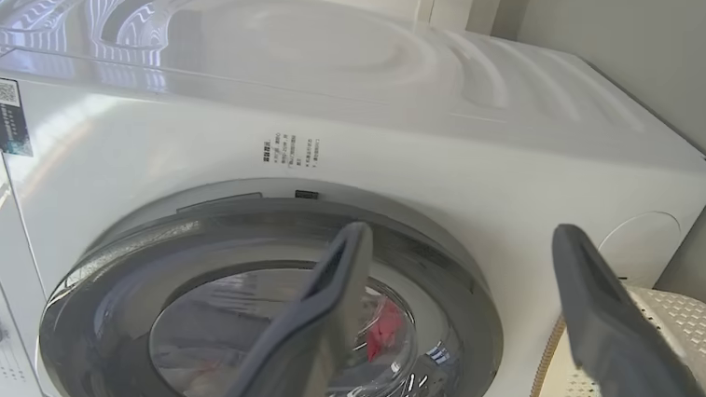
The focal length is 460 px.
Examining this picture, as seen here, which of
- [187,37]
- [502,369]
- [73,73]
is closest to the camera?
[73,73]

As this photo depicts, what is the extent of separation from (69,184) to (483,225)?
0.356 metres

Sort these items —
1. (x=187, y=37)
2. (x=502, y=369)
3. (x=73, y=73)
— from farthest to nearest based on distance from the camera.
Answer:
(x=502, y=369)
(x=187, y=37)
(x=73, y=73)

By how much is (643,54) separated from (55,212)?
0.689 metres

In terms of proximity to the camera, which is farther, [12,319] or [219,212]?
[12,319]

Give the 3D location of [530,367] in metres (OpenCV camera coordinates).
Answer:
(0.231, 0.223, 0.581)

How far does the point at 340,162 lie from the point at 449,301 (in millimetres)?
170

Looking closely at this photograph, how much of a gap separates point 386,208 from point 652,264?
32.8 centimetres

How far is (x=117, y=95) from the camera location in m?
0.367

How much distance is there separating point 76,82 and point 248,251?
179mm

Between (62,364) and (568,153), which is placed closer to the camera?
(568,153)

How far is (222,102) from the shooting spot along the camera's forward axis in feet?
1.217

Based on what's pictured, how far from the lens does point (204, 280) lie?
0.456 meters

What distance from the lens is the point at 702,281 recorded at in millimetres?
444

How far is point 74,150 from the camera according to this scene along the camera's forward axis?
395 mm

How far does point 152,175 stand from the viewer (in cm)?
40.5

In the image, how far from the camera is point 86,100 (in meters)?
0.369

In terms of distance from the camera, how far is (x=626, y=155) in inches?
15.68

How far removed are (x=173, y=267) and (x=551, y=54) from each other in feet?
1.844

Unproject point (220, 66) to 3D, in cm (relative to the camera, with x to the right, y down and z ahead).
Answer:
(-11.3, -11.5, 41.7)

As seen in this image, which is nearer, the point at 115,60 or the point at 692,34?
the point at 115,60

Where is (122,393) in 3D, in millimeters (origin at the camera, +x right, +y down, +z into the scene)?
(-230, 198, 528)

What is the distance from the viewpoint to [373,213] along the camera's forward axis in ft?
1.281
